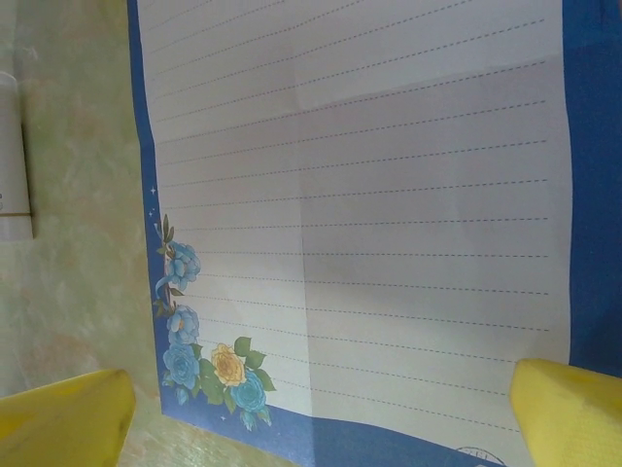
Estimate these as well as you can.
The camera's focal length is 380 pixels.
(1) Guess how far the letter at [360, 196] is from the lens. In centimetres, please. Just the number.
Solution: 11.7
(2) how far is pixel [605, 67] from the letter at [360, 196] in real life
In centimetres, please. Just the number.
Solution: 6.6
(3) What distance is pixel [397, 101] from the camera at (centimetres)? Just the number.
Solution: 10.9
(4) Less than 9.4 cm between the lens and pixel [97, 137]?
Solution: no
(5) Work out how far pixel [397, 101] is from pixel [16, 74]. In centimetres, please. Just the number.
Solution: 24.0
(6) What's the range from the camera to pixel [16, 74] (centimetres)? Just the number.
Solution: 22.4
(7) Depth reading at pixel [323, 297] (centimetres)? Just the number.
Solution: 12.7
